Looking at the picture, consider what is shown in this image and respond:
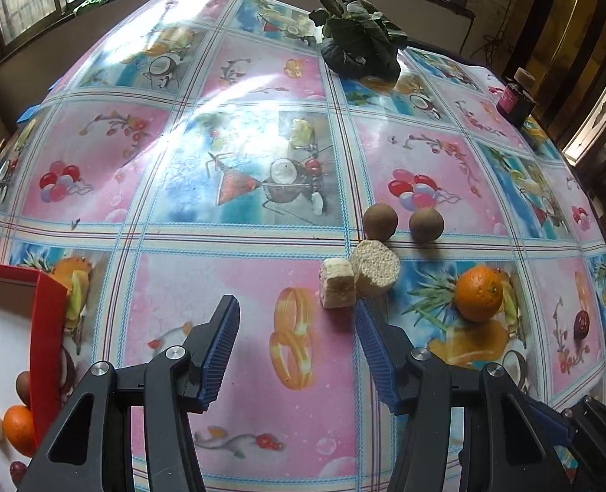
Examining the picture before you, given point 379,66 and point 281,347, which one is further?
point 379,66

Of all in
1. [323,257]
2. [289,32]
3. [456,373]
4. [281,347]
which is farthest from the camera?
[289,32]

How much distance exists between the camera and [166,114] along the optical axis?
203 mm

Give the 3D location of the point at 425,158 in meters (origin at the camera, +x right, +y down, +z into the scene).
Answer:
(0.108, -0.077, 0.209)

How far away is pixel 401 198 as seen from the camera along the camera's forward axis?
0.182 metres

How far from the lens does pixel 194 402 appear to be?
64mm

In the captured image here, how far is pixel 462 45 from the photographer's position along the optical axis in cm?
88.0

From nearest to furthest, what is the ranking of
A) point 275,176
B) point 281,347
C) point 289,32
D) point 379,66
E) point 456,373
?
point 456,373
point 281,347
point 275,176
point 379,66
point 289,32

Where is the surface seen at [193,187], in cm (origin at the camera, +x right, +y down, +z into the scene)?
(-7.5, -4.0, 17.1)

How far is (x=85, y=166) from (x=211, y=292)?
166 mm

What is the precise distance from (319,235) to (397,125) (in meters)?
0.151

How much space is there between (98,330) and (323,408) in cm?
13.4

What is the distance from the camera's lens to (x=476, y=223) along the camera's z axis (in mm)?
181

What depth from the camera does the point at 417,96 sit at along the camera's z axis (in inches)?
10.64

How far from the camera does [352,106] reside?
0.235 m

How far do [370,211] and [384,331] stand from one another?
8.0 centimetres

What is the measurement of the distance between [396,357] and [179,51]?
0.335 m

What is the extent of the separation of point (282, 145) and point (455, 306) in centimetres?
17.0

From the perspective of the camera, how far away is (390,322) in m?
0.141

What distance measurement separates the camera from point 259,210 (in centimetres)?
16.7

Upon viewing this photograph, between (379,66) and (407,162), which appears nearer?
(407,162)

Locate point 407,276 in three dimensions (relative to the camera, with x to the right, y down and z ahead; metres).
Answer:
(0.064, 0.019, 0.154)

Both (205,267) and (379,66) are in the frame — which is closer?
(205,267)
